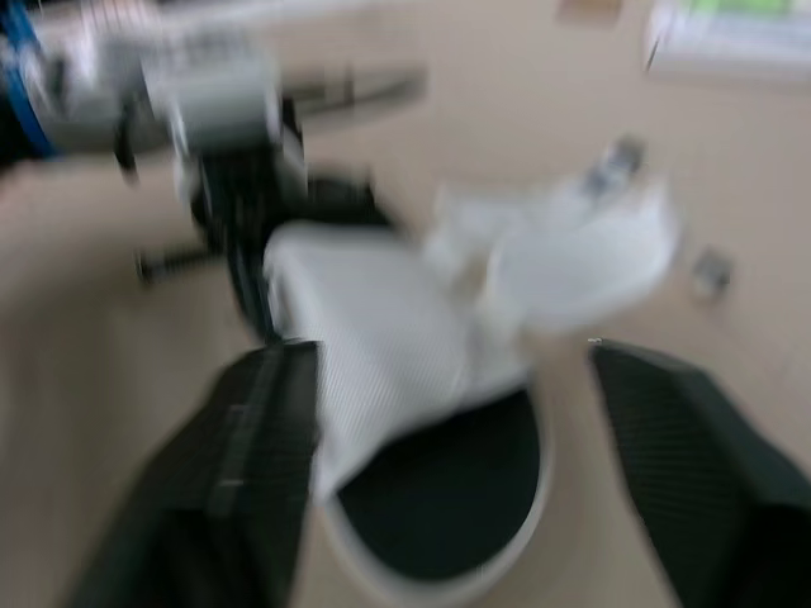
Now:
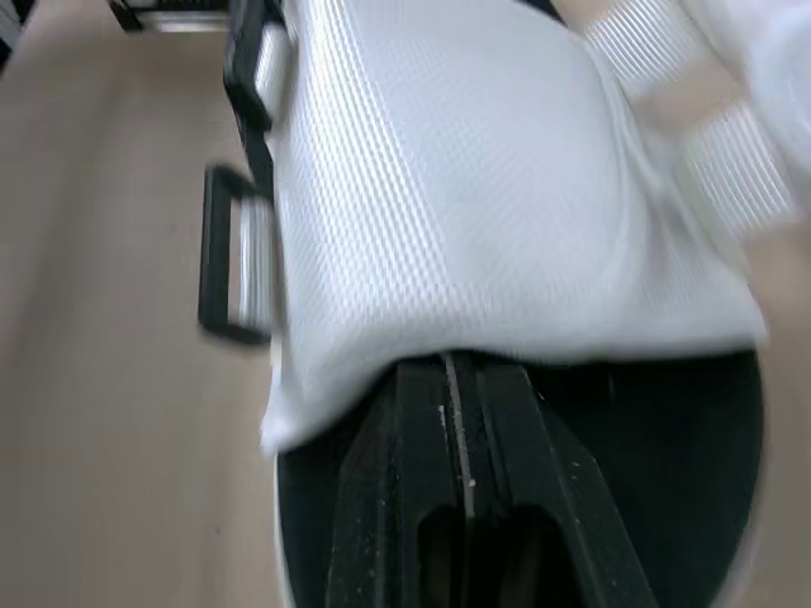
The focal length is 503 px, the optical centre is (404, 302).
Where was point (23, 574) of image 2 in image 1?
out of view
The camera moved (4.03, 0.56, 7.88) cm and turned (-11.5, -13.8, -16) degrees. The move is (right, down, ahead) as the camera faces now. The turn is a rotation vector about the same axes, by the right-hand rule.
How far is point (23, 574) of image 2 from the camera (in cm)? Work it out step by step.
Same point in image 1: out of view, so can't triangulate
Depth by eye ~ 10.8 cm
